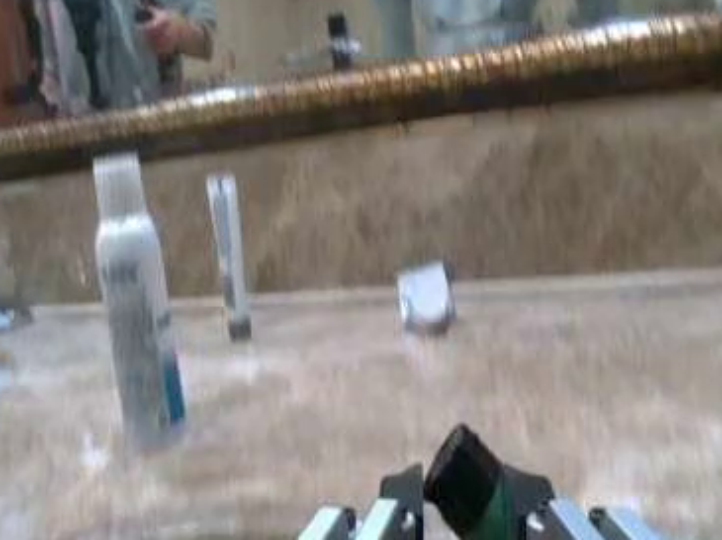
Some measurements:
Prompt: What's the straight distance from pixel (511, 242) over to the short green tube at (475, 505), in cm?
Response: Measured point to point, pixel (511, 242) and the short green tube at (475, 505) are 47.4 centimeters apart.

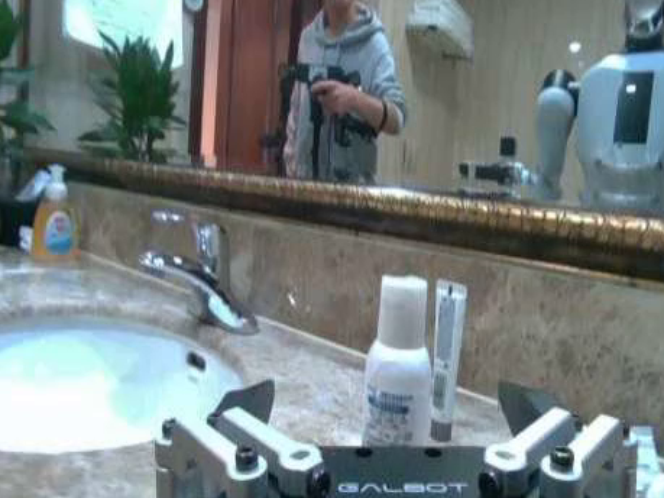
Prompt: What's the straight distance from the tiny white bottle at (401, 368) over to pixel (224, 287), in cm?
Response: Measured point to point, the tiny white bottle at (401, 368) and pixel (224, 287) are 53.0 centimeters apart.

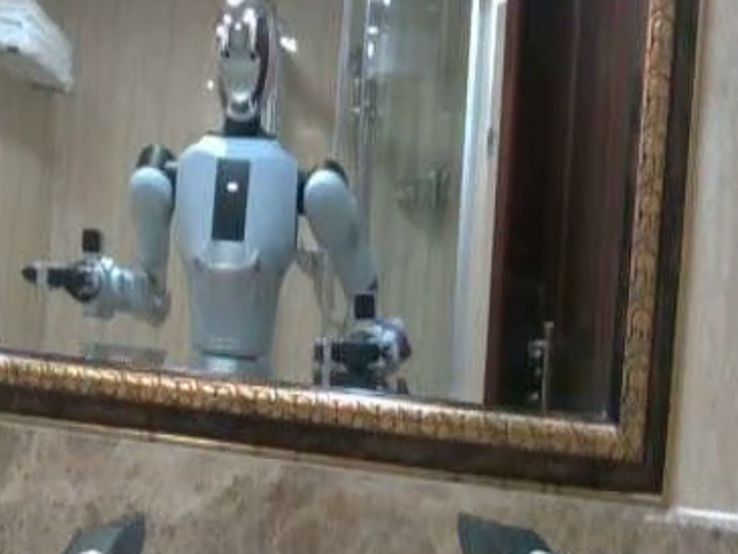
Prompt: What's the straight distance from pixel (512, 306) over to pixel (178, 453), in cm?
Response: Measured point to point, pixel (512, 306) and pixel (178, 453) are 125.7 centimeters apart.

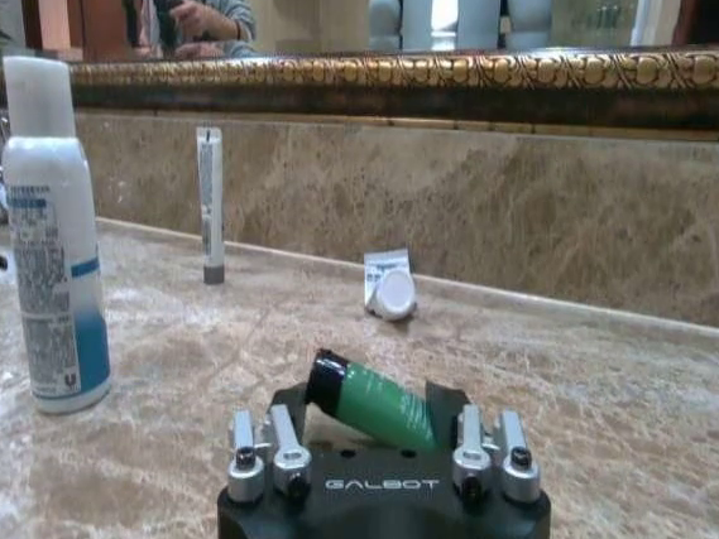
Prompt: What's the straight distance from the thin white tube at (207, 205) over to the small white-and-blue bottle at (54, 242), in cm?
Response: Measured point to point, the thin white tube at (207, 205) and the small white-and-blue bottle at (54, 242) are 20.1 centimeters apart.

